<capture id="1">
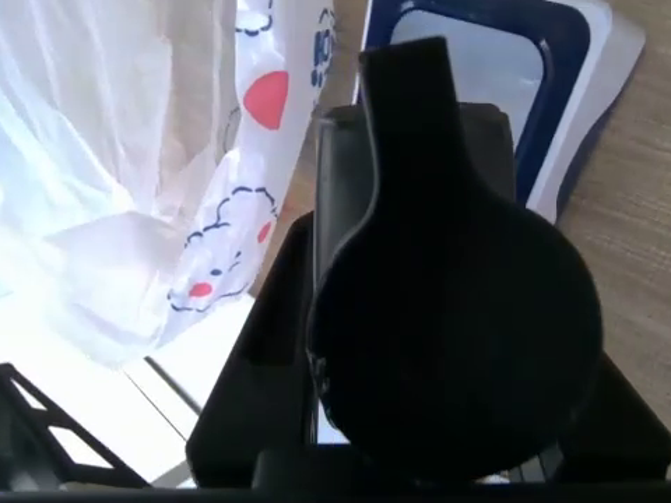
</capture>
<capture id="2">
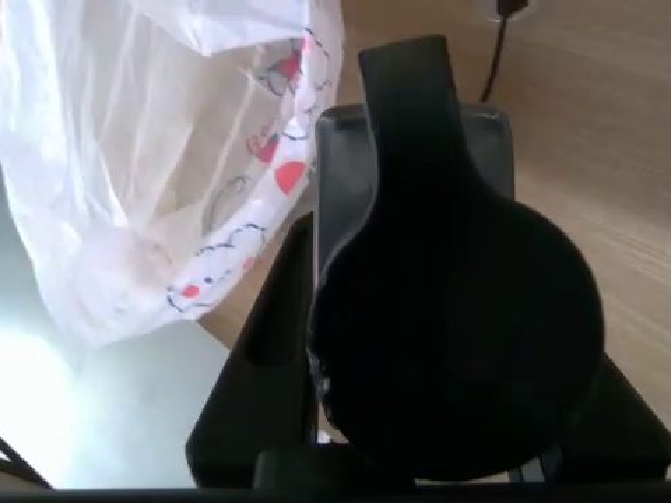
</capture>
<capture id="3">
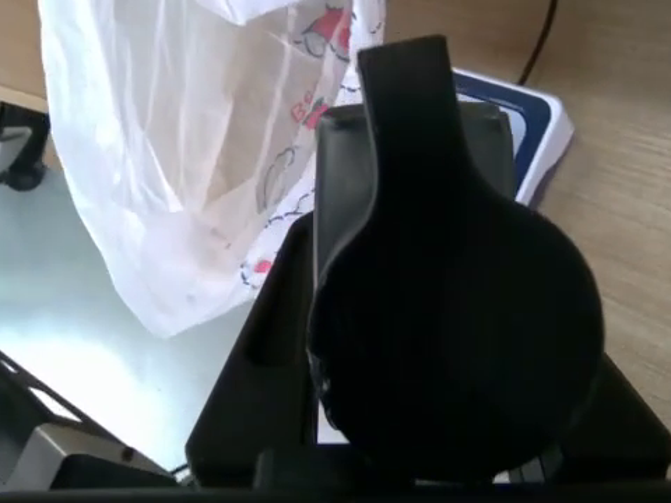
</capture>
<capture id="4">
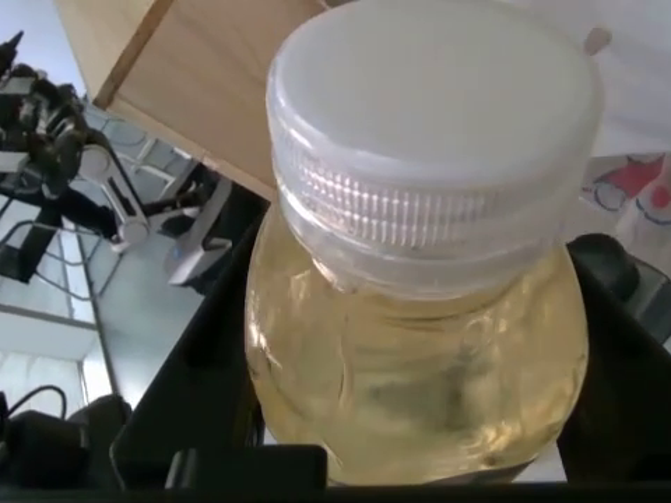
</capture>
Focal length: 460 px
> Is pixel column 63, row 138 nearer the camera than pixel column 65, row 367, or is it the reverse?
Pixel column 63, row 138.
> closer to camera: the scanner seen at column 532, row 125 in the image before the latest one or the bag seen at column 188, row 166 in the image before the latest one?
The scanner.
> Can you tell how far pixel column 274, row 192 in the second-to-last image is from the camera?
44.5 cm.
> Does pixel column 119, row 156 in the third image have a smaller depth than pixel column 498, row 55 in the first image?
No.
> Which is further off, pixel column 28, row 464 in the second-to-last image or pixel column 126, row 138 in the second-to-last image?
Pixel column 28, row 464 in the second-to-last image.
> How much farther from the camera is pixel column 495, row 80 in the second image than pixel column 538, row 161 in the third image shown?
8.1 cm.
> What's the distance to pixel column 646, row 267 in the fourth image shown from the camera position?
23.8 cm.
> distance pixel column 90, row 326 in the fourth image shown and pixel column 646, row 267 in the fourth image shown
300.7 cm.
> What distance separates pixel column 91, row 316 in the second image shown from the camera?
37.0 cm.
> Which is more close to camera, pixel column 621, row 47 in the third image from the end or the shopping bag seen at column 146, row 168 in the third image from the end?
Pixel column 621, row 47 in the third image from the end.
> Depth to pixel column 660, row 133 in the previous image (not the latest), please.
28.5 cm.
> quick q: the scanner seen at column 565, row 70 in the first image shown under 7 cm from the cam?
No.
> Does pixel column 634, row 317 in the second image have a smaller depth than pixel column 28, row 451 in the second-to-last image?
Yes.
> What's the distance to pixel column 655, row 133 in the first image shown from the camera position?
17.8 cm.
